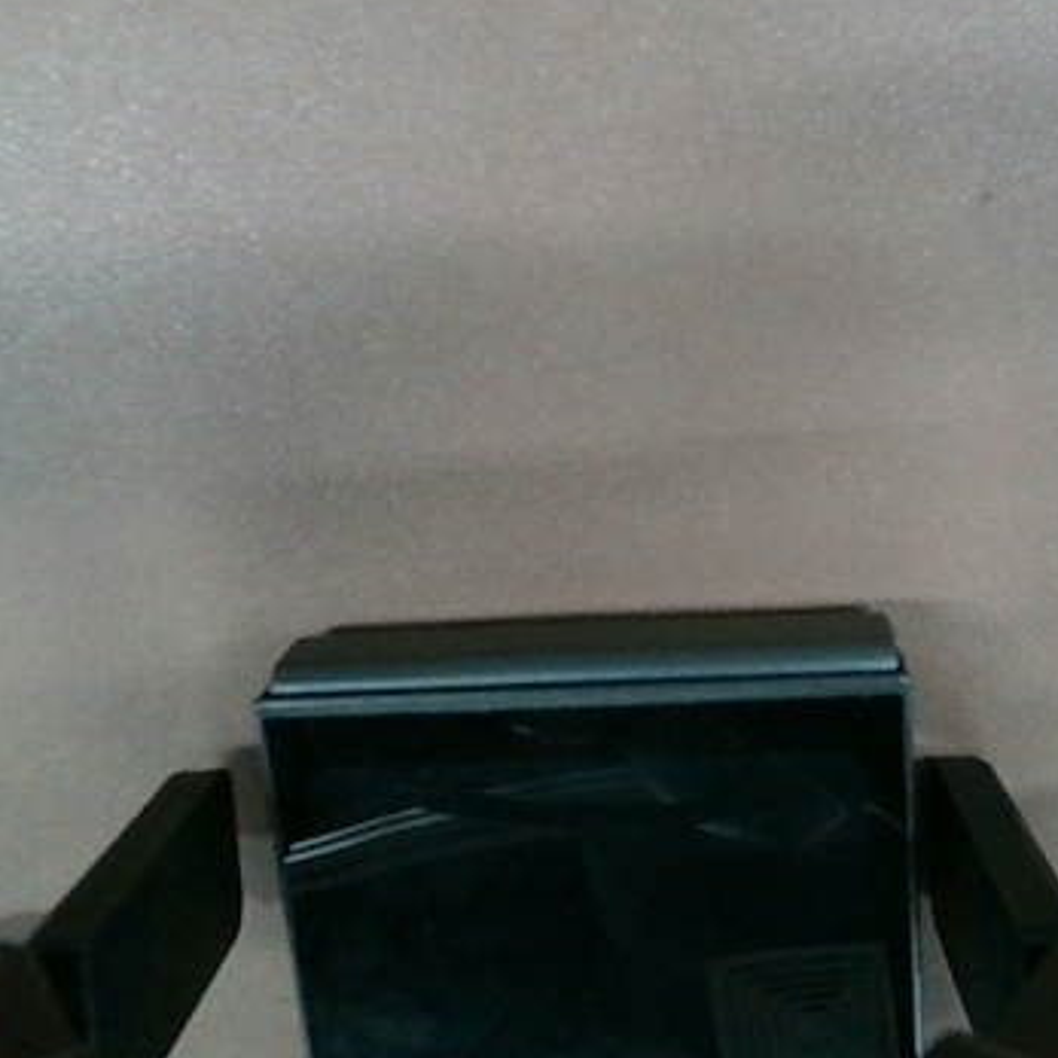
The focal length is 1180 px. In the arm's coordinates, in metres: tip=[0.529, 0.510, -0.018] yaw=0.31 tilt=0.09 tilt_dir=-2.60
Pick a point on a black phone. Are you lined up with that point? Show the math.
Black phone: pixel (586, 843)
Where the gripper would land: (585, 787)
Offset right in the image ≈ 0.005 m
Offset up in the image ≈ 0.013 m, after correcting for the viewing angle (in raw pixels, the point is below the landing spot)
Image right, in the arm's axes = (cos(yaw), sin(yaw)) = (cos(0.31), sin(0.31)) = (0.952, 0.305)
Image up, in the arm's axes = (-sin(yaw), cos(yaw)) = (-0.305, 0.952)
Move = offset right × image right + offset up × image up = 0.005 × (0.952, 0.305) + 0.013 × (-0.305, 0.952) = (0.001, 0.014) m
Goal = tip + move = (0.529, 0.510) + (0.001, 0.014) = (0.530, 0.524) m
Distance to move = √(0.001² + 0.014²) = 0.014 m
Lined up (within 0.02 m)? 0.014 < 0.02, so yes
